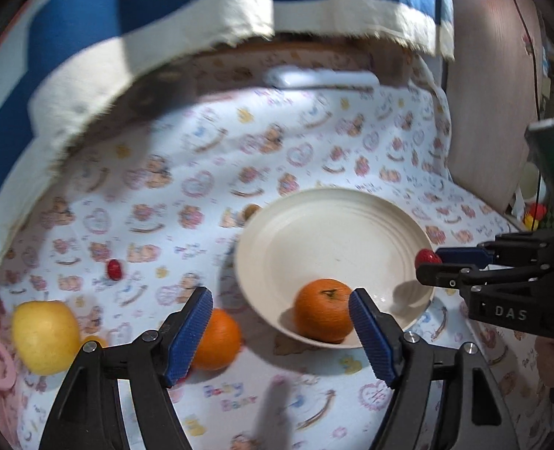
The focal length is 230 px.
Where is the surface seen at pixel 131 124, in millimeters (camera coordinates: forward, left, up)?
(195, 160, 112)

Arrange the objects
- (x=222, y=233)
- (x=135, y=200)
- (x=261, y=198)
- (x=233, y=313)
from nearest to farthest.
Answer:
(x=233, y=313), (x=135, y=200), (x=222, y=233), (x=261, y=198)

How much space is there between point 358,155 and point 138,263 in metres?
0.34

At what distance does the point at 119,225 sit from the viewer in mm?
215

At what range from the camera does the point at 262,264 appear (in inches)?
8.17

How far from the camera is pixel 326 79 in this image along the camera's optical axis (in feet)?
0.74

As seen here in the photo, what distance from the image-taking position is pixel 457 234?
242 millimetres

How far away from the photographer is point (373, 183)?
32.4cm

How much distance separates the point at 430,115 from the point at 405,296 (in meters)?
0.36

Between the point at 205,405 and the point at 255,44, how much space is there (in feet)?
1.51

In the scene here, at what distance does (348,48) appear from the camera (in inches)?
12.80

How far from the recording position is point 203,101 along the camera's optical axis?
8.46 inches

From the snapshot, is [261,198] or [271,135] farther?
[261,198]

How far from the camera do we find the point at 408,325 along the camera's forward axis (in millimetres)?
137

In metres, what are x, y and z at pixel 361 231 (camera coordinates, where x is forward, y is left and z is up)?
(0.241, -0.094, -0.007)

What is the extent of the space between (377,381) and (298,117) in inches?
10.70

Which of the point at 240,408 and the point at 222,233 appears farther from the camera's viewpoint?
the point at 222,233

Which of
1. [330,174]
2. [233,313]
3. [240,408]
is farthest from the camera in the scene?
[330,174]

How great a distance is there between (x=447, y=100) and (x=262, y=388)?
1.696 ft

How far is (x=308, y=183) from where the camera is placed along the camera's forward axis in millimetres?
310

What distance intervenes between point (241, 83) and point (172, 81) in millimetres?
114

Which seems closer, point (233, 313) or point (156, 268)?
point (233, 313)

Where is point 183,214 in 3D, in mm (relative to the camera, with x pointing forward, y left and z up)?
(252, 110, 13)
